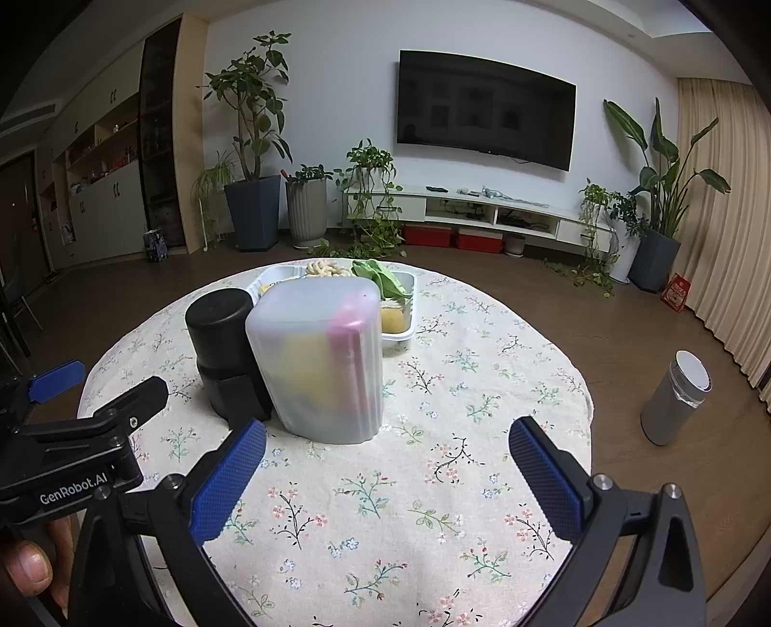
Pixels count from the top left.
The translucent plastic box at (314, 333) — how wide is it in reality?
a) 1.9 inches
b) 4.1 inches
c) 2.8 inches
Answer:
b)
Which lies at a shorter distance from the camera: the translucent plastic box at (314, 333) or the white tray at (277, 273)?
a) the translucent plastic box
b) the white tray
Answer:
a)
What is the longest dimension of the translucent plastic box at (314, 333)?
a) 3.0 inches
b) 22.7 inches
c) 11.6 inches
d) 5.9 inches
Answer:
d)
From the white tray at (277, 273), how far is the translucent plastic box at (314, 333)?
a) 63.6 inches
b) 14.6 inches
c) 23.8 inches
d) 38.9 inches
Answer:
b)
